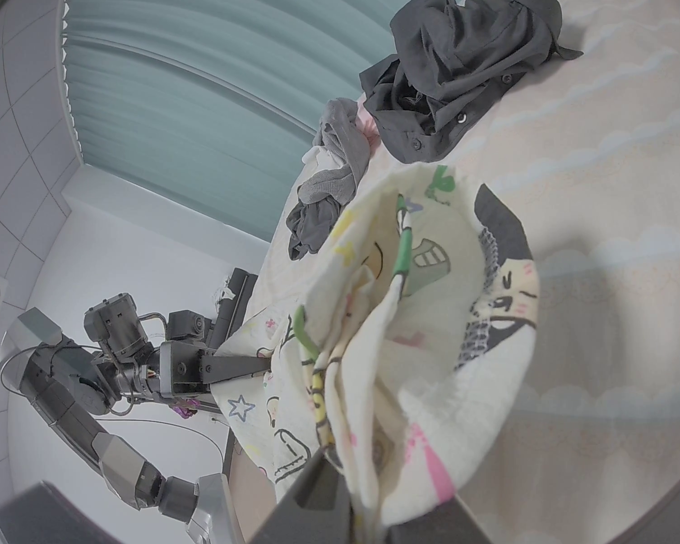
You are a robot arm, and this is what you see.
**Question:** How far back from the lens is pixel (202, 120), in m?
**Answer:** 1.46

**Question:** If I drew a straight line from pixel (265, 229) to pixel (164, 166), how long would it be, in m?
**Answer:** 1.25

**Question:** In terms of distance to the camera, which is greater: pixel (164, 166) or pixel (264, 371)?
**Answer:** pixel (164, 166)

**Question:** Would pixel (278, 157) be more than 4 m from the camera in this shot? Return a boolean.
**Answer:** False

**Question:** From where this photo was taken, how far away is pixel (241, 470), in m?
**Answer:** 1.84

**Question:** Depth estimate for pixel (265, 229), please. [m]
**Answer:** 2.63

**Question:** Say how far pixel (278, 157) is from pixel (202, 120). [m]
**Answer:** 0.65

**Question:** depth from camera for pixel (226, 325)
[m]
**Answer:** 2.39

